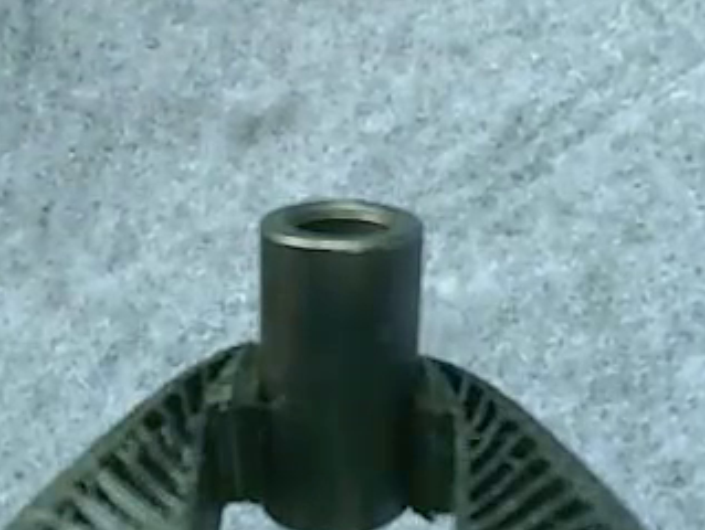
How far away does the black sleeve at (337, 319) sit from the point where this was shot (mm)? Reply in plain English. 112mm from the camera.
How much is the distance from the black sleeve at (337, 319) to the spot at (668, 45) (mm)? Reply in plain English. About 101mm.
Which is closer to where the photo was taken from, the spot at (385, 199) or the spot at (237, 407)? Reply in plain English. That would be the spot at (237, 407).
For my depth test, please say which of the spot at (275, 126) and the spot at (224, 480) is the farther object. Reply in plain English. That's the spot at (275, 126).
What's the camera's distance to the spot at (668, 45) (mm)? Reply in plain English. Its depth is about 179mm.
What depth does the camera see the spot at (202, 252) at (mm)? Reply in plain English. The camera is 203mm from the spot at (202, 252).
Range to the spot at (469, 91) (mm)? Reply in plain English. 190mm, roughly.
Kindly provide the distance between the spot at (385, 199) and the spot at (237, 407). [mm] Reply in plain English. Just about 84mm.
